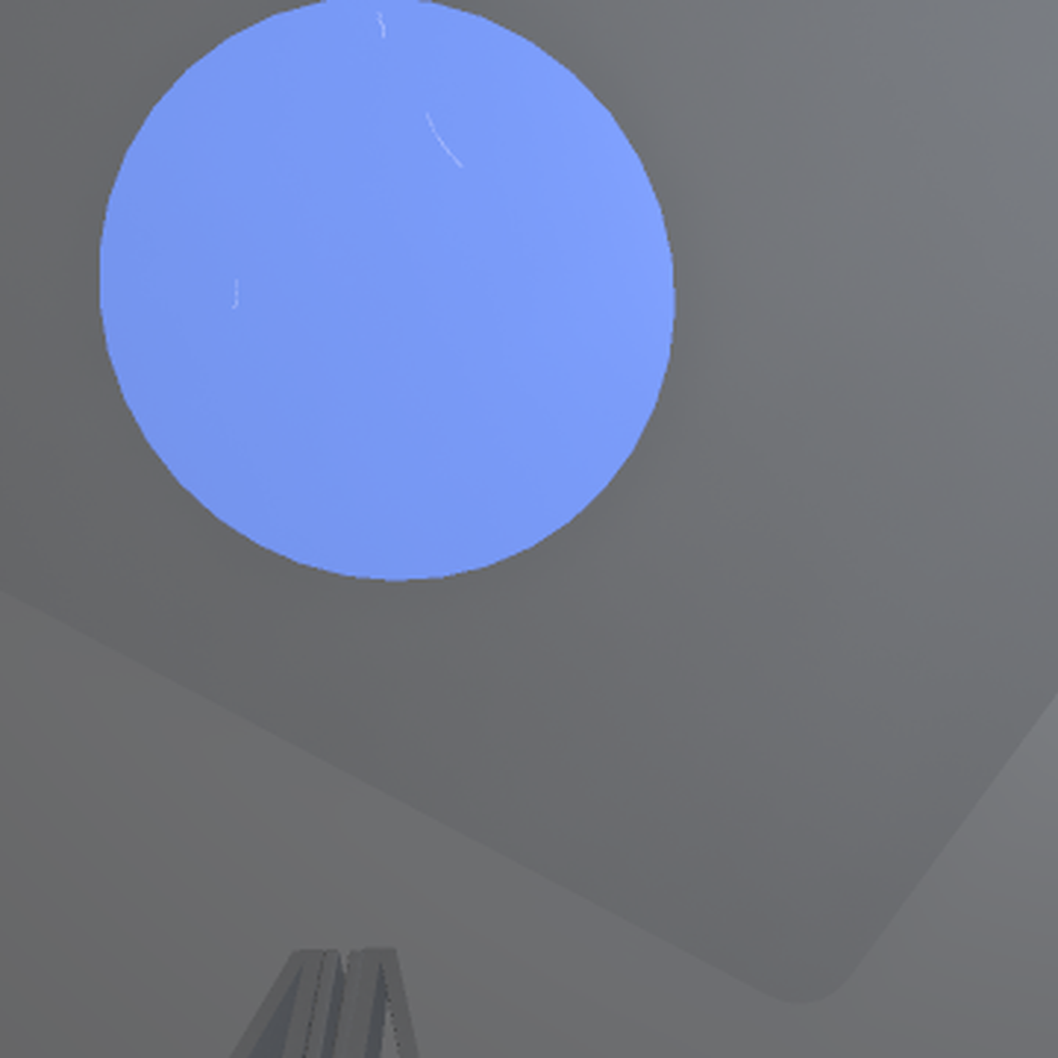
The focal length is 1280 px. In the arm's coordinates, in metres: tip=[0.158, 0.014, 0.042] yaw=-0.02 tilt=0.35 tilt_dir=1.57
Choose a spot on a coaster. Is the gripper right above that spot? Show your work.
Coaster: pixel (386, 289)
Going straight down, the gripper lands at: (453, 638)
Offset right in the picture: about -0.007 m
Offset up in the picture: about 0.063 m
Picture right, in the arm's axes = (cos(yaw), sin(yaw)) = (cos(-0.02), sin(-0.02)) = (1.000, -0.020)
Picture up, in the arm's axes = (-sin(yaw), cos(yaw)) = (0.020, 1.000)
Move = offset right * picture right + offset up * picture up = -0.007 * (1.000, -0.020) + 0.063 * (0.020, 1.000) = (-0.006, 0.063) m
New position = tip + move = (0.158, 0.014) + (-0.006, 0.063) = (0.152, 0.077) m
Length of the move = sqrt((-0.006)^2 + 0.063^2) = 0.063 m
Lined up (within 0.02 m)? 0.063 >= 0.02, so no
